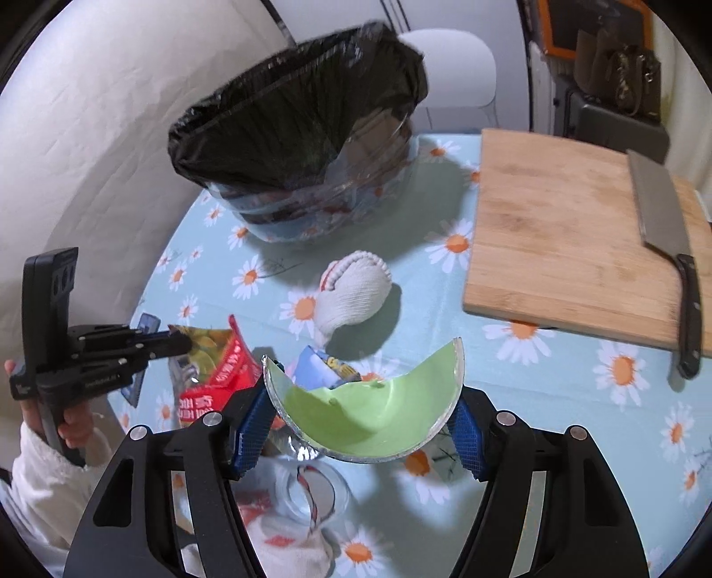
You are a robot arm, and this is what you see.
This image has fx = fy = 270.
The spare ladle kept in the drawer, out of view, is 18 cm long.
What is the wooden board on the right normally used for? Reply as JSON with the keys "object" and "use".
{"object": "wooden board", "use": "cutting food on"}
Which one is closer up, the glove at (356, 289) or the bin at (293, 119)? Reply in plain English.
Of the glove at (356, 289) and the bin at (293, 119), the shallower in depth is the bin.
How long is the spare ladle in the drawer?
The spare ladle is 18 cm long.
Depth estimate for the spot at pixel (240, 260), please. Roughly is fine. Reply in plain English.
The camera depth at the spot at pixel (240, 260) is 35 centimeters.
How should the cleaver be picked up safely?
By its black handle, keeping clear of the blade.
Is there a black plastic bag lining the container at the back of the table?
Yes, there is.
